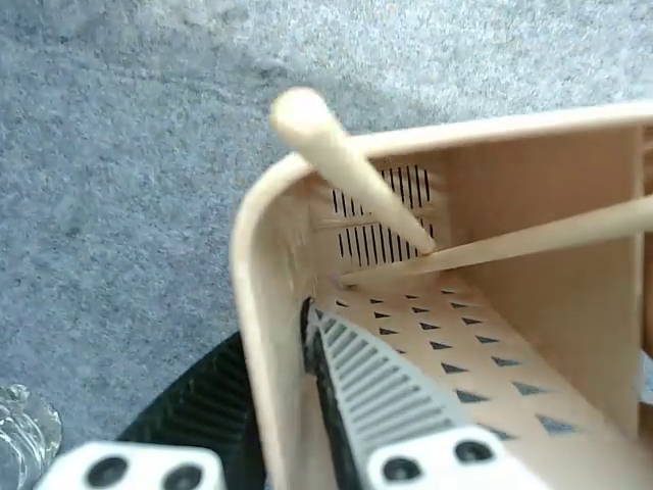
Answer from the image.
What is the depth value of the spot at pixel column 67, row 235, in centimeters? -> 25.3 cm
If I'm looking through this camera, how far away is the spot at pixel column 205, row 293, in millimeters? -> 252 mm
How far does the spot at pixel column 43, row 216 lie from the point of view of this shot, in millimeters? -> 252 mm
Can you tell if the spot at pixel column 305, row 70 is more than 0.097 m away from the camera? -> yes
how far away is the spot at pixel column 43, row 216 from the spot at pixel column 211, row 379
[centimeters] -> 20.5 cm
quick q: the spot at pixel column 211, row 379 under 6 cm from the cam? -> no
